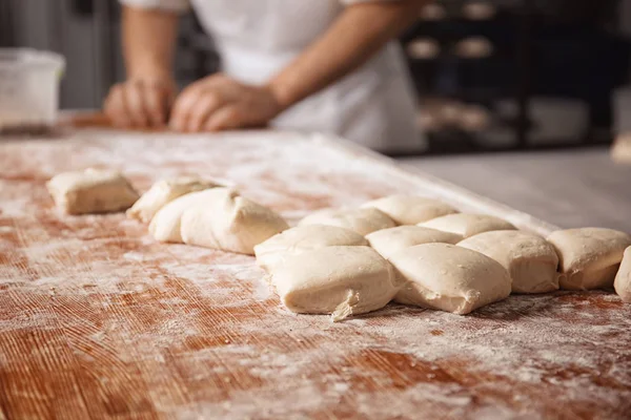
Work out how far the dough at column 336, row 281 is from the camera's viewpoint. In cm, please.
93 centimetres
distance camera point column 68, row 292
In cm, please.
96 centimetres
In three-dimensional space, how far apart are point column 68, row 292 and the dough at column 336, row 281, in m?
0.22 metres
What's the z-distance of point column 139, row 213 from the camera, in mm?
1107 millimetres
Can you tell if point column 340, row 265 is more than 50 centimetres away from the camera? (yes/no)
Yes
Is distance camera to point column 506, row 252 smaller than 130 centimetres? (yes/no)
Yes
